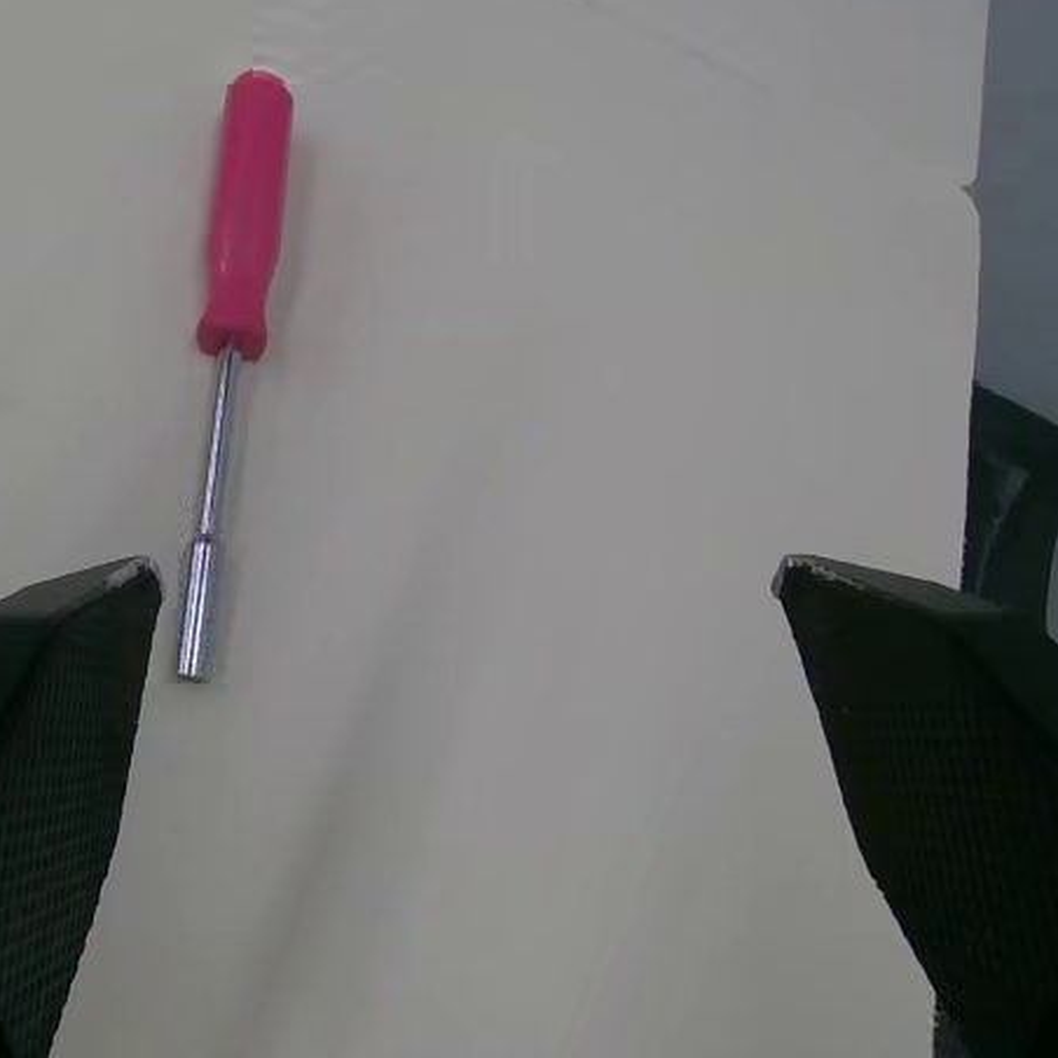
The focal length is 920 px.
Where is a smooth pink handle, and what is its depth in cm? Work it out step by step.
Pixel: (258, 104)
Edge pixels: (214, 210), (282, 218)
Apparent size = sqrt((282 - 214)^2 + (218 - 210)^2) = 68 px
Physical size: about 1.8 cm
Depth = focal length * physical size / apparent size = 920 * 1.8 / 68 = 24.4 cm
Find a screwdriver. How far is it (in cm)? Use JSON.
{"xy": [244, 244], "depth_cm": 24.0}
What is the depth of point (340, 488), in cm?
23.5
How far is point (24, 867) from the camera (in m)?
0.066
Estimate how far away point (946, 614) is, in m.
0.074
